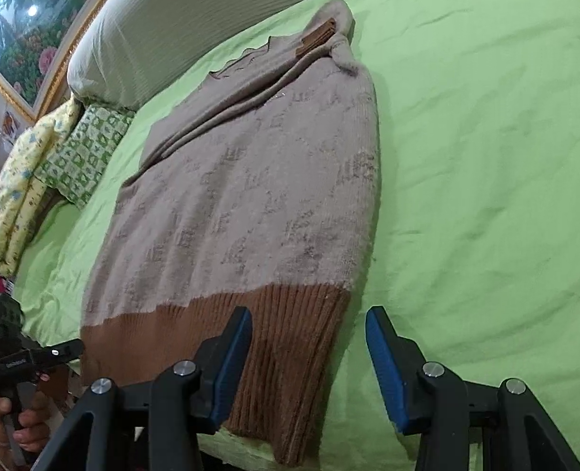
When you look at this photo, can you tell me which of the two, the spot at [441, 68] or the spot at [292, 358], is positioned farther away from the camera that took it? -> The spot at [441, 68] is the farther one.
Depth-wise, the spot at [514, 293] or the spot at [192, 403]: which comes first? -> The spot at [192, 403], I think.
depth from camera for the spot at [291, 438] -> Around 10.2 cm.
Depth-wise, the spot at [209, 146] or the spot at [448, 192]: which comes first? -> The spot at [448, 192].
